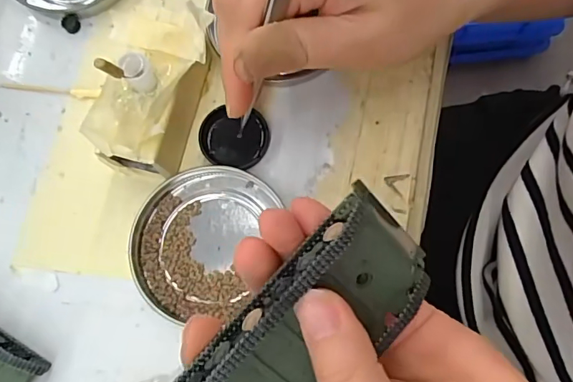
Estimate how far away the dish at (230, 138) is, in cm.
24.9
